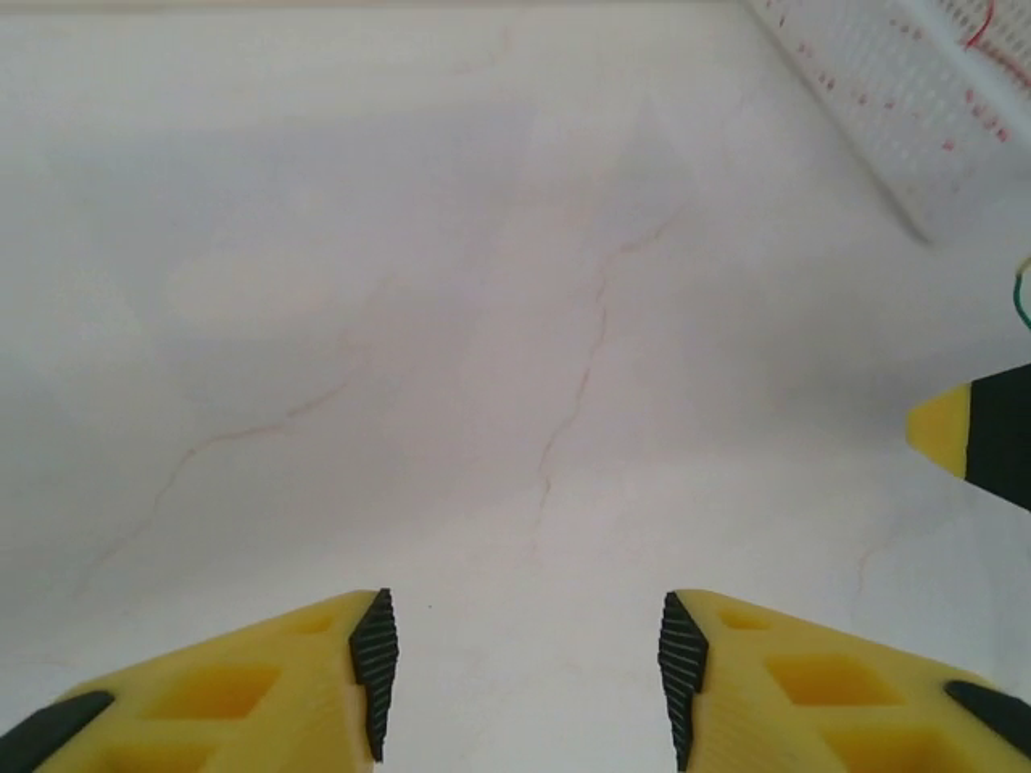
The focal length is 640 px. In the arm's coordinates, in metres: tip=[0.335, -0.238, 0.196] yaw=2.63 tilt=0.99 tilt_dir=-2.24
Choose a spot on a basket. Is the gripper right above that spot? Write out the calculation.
Basket: pixel (922, 79)
Where the gripper would land: (423, 699)
Offset right in the picture ≈ 0.271 m
Offset up in the picture ≈ 0.336 m
Picture right, in the arm's axes = (cos(yaw), sin(yaw)) = (cos(2.63), sin(2.63)) = (-0.872, 0.490)
Picture up, in the arm's axes = (-sin(yaw), cos(yaw)) = (-0.490, -0.872)
Move = offset right · picture right + offset up · picture up = 0.271 · (-0.872, 0.490) + 0.336 · (-0.490, -0.872) = (-0.401, -0.160) m
Target = tip + move = (0.335, -0.238) + (-0.401, -0.160) = (-0.066, -0.398) m
Distance to move = √((-0.401)² + (-0.160)²) = 0.432 m
Lined up (within 0.02 m)? 0.432 ≥ 0.02, so no
